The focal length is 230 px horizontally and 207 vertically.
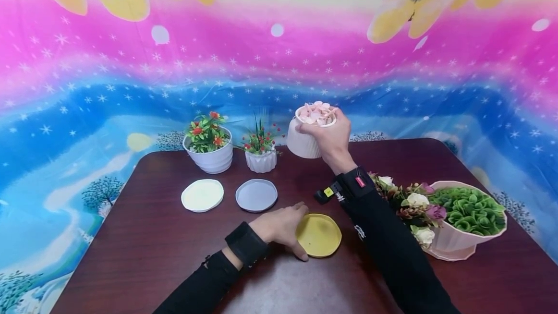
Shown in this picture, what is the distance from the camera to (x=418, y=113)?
67.7 cm

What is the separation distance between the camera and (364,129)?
28.83 inches

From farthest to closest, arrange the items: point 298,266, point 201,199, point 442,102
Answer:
point 442,102, point 201,199, point 298,266

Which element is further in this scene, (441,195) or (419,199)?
(441,195)

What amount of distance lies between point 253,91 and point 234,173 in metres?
0.265

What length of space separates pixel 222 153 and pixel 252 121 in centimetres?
15.9

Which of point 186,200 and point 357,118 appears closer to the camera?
point 186,200

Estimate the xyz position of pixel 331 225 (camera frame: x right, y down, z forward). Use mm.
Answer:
(123, 179, 529)

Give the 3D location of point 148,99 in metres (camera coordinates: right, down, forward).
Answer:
(-0.326, -0.159, 0.569)

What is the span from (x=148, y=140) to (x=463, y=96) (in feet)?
3.091

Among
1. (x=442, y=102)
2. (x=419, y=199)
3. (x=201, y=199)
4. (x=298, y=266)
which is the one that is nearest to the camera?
(x=419, y=199)

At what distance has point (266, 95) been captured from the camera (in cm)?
63.2

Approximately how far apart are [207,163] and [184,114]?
157 millimetres

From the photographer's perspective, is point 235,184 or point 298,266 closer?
point 298,266

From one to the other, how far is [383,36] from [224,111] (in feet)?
1.470

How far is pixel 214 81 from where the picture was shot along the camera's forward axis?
0.594 m

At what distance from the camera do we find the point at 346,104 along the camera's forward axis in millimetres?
663

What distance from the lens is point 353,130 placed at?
2.424 feet

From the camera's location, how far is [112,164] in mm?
603

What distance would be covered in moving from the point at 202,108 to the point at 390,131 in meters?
0.591

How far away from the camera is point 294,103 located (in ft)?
2.118

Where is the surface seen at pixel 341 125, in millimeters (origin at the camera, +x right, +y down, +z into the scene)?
(120, -66, 427)

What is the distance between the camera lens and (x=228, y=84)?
606mm
